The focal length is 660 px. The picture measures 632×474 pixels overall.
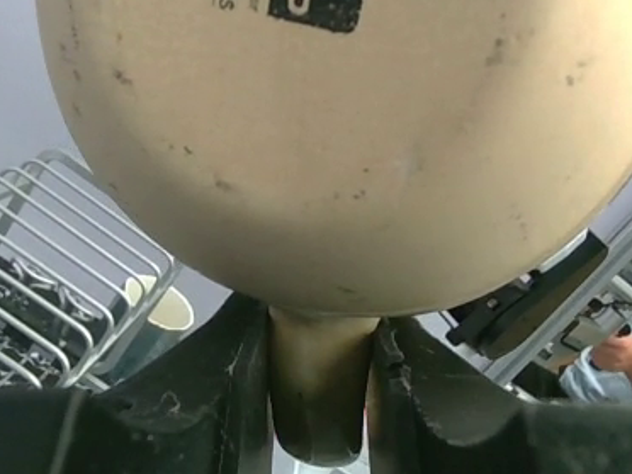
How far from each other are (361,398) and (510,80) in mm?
69

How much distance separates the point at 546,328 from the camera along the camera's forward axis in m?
0.826

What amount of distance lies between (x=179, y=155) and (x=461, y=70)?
3.6 cm

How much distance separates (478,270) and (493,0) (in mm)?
34

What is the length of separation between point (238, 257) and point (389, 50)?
3.4 cm

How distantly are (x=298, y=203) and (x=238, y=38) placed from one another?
0.021 m

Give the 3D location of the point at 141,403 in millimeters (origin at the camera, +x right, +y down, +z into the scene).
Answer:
(-20, 19, 78)

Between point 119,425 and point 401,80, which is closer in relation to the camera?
point 119,425

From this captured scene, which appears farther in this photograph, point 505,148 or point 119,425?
point 505,148

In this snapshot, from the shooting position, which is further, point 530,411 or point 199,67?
point 199,67

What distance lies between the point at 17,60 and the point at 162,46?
2.556 ft

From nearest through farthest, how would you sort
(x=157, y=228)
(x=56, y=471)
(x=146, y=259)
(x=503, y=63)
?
(x=56, y=471) → (x=503, y=63) → (x=157, y=228) → (x=146, y=259)

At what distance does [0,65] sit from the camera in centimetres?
76.6

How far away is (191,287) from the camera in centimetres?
86.0

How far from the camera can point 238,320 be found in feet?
0.370

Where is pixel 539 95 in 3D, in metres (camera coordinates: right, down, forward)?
(0.025, -0.016, 0.073)

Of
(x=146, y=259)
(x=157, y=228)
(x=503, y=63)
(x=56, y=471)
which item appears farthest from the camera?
(x=146, y=259)

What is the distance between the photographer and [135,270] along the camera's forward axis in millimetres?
847

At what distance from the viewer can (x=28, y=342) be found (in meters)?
0.625

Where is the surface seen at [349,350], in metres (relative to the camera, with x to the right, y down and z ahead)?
(0.006, 0.019, 0.112)

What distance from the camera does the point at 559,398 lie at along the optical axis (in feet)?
5.023

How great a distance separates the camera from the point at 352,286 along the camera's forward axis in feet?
0.290

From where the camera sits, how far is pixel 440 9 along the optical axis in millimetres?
71
